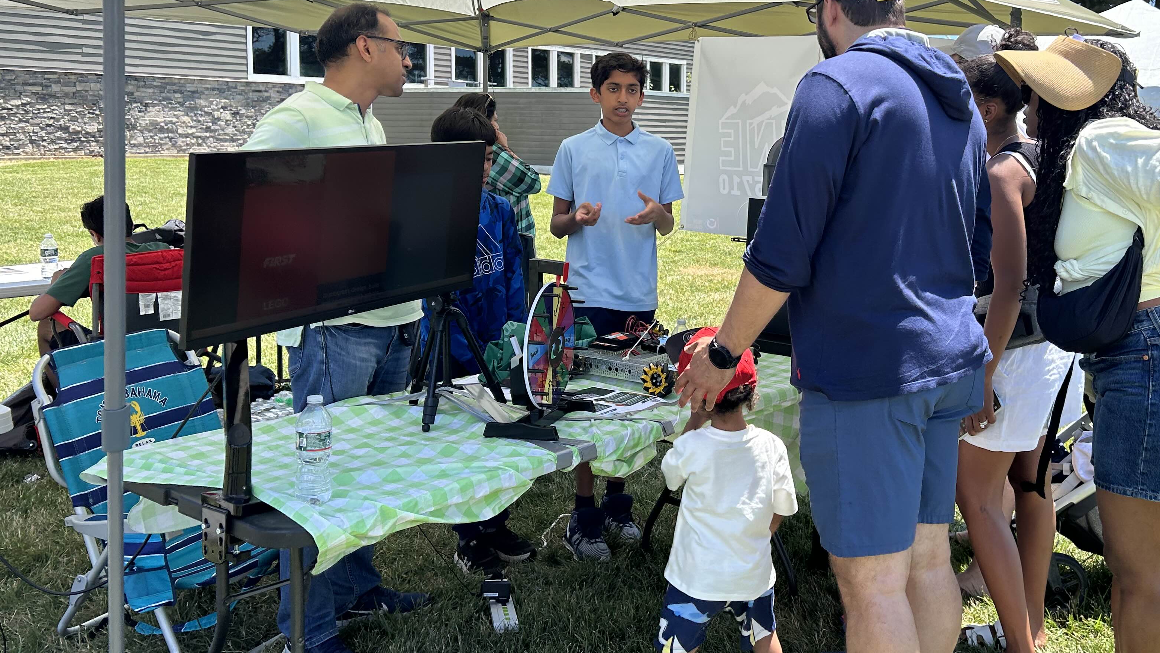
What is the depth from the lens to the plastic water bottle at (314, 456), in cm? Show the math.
Edges: (313, 394), (315, 503)
Real size parallel to the image plane ≈ 26.4 cm
Size in pixels = √((315 − 313)² + (503 − 394)²) = 109 px
Focal length ≈ 1000 px
Depth = focal length × real size ÷ size in pixels = 1000 × 26.4 ÷ 109 = 242.2 cm
